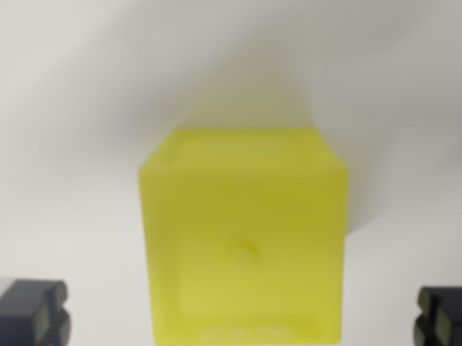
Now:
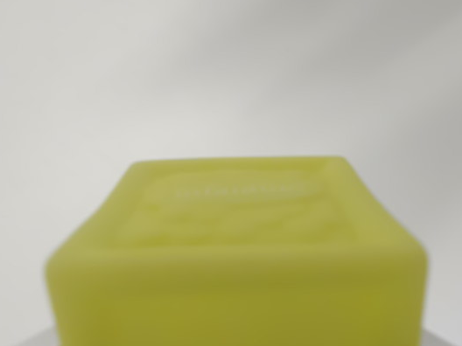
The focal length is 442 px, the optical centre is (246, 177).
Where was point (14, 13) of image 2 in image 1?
out of view
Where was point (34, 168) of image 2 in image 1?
out of view
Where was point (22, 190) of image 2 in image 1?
out of view
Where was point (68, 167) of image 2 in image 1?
out of view
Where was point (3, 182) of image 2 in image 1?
out of view
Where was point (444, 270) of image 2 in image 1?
out of view
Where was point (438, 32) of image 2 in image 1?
out of view
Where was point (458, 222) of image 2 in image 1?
out of view
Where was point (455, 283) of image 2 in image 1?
out of view
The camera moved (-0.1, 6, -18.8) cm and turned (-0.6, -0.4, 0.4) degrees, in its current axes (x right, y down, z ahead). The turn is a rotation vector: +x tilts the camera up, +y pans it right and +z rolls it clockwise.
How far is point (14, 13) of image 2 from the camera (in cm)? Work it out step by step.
In image 1: out of view, so can't triangulate
Depth by eye ~ 33.6 cm
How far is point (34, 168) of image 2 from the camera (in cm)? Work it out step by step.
In image 1: out of view, so can't triangulate
Depth by eye ~ 37.2 cm
